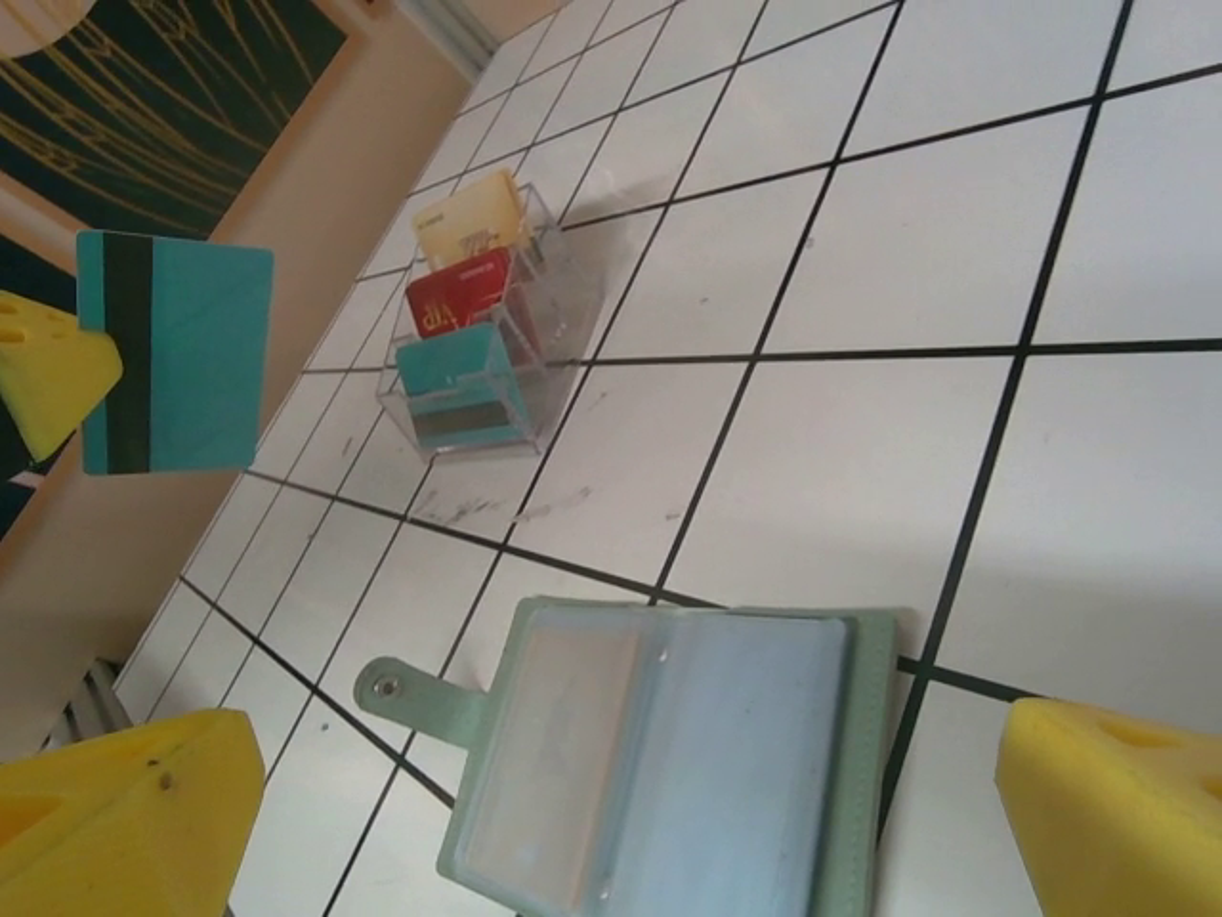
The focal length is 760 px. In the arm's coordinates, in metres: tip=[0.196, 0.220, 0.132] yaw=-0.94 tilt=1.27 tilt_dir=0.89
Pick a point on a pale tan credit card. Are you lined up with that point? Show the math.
Pale tan credit card: at (478, 220)
Where the gripper would land if lowered vertically: (979, 902)
Offset right in the image: about -0.130 m
Offset up in the image: about 0.318 m
Image right, in the arm's axes = (cos(yaw), sin(yaw)) = (cos(-0.94), sin(-0.94)) = (0.590, -0.808)
Image up, in the arm's axes = (-sin(yaw), cos(yaw)) = (0.808, 0.590)
Move = offset right * image right + offset up * image up = -0.130 * (0.590, -0.808) + 0.318 * (0.808, 0.590) = (0.180, 0.293) m
Target = tip + move = (0.196, 0.220) + (0.180, 0.293) = (0.376, 0.513) m
Length of the move = sqrt(0.180^2 + 0.293^2) = 0.344 m
Lined up (within 0.02 m)? 0.344 >= 0.02, so no
